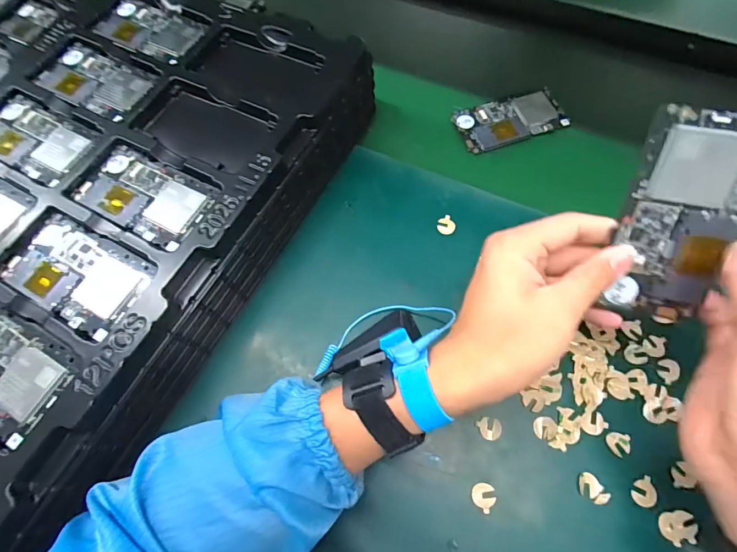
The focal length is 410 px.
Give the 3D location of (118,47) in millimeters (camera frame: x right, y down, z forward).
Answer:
(-270, -247, 437)

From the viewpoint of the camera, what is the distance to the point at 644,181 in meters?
0.24

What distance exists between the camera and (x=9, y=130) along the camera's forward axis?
39.9 cm

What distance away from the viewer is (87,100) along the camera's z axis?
1.350 ft

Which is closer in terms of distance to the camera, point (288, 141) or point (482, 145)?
point (288, 141)

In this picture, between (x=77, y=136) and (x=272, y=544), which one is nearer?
(x=272, y=544)

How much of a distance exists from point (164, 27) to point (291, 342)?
374 mm

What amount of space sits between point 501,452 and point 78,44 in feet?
1.92

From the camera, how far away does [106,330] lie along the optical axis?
0.31 meters

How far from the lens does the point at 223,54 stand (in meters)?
0.43

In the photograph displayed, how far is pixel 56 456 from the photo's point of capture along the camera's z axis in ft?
0.91

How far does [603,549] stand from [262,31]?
0.55 m

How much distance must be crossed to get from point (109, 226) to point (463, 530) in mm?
377

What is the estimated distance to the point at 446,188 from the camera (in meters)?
0.43

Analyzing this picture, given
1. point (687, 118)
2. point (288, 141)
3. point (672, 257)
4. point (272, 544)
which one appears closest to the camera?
point (687, 118)

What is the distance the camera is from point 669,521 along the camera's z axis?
296 millimetres

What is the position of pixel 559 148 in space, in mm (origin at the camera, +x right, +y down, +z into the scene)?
(226, -151, 480)

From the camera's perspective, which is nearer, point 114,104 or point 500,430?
point 500,430

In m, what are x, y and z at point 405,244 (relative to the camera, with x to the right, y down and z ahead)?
(0.037, -0.031, 0.410)

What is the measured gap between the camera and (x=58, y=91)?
0.42 meters

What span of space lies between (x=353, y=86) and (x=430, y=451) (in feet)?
1.14

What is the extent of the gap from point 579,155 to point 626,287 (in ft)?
0.90

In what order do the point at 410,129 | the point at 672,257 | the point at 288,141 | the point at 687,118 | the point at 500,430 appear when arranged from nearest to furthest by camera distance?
the point at 687,118, the point at 672,257, the point at 500,430, the point at 288,141, the point at 410,129
